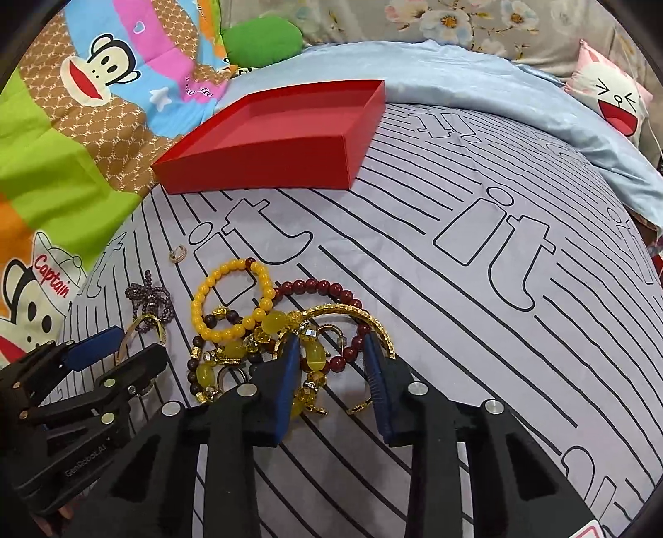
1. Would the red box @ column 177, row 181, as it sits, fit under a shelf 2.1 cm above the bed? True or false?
false
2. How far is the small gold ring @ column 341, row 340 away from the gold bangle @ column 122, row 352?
The distance separating the small gold ring @ column 341, row 340 and the gold bangle @ column 122, row 352 is roughly 16.8 cm.
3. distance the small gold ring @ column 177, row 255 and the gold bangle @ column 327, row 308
Straight-line distance, the small gold ring @ column 177, row 255 to the gold bangle @ column 327, row 308: 15.5 cm.
